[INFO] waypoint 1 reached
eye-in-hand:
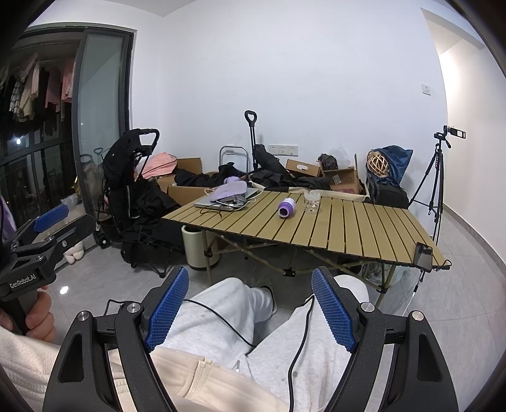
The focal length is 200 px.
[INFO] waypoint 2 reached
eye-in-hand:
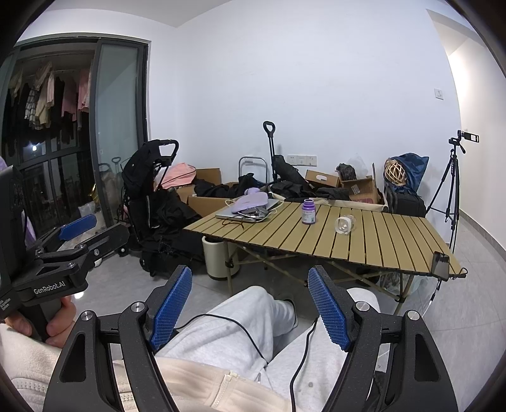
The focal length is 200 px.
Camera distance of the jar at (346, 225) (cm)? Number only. 70
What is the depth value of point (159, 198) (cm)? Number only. 130
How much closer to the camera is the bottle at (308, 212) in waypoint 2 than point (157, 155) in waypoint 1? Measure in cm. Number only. 99
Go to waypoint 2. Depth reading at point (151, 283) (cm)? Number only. 121
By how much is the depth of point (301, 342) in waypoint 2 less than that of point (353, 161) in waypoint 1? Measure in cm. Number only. 102
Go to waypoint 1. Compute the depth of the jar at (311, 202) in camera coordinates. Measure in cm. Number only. 78
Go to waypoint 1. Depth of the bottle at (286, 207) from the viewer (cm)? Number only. 75
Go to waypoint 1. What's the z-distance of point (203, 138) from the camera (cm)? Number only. 179
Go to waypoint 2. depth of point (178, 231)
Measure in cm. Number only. 123
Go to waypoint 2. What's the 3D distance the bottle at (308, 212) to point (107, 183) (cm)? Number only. 182
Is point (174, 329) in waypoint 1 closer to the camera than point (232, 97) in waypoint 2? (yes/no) Yes.
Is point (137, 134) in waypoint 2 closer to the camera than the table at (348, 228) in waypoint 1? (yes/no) No.
